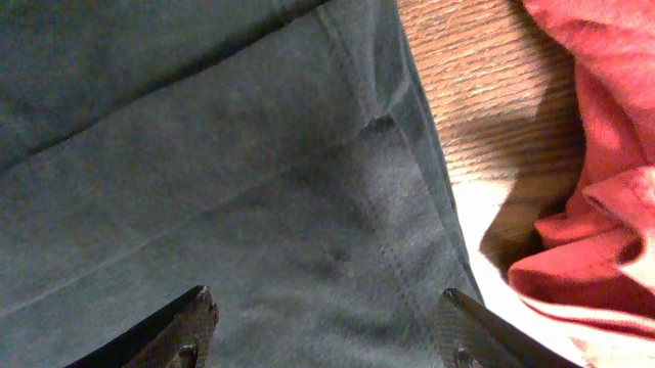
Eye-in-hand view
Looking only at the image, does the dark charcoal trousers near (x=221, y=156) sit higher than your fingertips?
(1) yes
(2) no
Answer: 1
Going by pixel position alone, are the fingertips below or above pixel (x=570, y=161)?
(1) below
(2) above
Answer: 1
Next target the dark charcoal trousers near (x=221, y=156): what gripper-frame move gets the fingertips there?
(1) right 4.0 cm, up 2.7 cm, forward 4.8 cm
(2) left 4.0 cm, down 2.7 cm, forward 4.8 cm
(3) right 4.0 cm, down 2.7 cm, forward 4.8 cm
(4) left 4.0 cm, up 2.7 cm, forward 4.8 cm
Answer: 4
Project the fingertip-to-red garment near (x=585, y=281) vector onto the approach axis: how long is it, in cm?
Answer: 1.1 cm.
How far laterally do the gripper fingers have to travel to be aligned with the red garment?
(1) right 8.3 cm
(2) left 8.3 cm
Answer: 1
